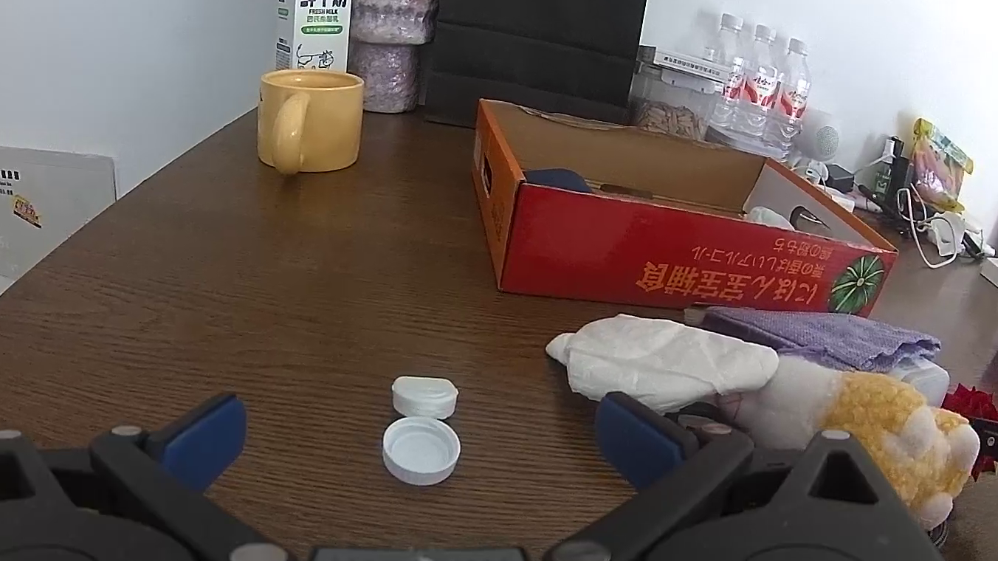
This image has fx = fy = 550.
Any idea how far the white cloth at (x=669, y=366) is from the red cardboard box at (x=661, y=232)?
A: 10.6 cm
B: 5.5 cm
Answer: A
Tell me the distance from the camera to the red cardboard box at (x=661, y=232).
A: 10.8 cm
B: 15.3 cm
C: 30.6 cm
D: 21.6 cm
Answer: C
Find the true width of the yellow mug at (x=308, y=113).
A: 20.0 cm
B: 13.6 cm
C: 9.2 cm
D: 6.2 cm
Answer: C
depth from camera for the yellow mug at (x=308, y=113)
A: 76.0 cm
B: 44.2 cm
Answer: B
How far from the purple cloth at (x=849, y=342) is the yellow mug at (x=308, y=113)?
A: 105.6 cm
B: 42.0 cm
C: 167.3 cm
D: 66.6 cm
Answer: B
